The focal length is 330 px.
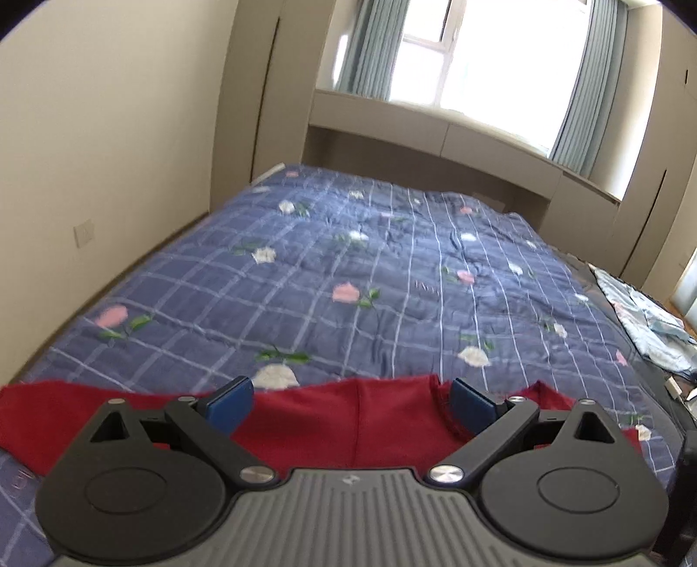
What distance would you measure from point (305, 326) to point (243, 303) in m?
0.09

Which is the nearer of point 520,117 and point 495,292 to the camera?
point 495,292

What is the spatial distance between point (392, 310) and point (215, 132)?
1645mm

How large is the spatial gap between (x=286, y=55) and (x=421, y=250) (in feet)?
4.42

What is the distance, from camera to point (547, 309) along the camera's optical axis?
609 mm

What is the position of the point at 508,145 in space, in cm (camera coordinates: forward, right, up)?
(137.9, 80.7, 79.5)

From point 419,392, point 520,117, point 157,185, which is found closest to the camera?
point 419,392

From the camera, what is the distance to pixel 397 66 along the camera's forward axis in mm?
1629

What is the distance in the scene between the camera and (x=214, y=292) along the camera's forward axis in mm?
433

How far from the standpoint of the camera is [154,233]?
1.34 metres

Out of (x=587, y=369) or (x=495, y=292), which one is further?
(x=495, y=292)

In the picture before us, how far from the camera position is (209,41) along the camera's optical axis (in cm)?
111.1

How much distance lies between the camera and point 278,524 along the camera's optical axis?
0.149 feet

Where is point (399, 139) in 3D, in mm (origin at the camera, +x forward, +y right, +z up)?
(1477, 242, 807)

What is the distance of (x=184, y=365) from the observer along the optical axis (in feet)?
1.05

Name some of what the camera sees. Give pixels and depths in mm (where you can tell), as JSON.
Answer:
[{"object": "blue checked quilt", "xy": [392, 284], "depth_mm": 567}, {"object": "window", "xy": [479, 73]}, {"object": "sweater", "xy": [349, 428], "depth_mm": 301}, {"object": "beige wall", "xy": [109, 175], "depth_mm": 930}]

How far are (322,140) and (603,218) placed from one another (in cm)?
174.1

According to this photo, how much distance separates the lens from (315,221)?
71.4cm
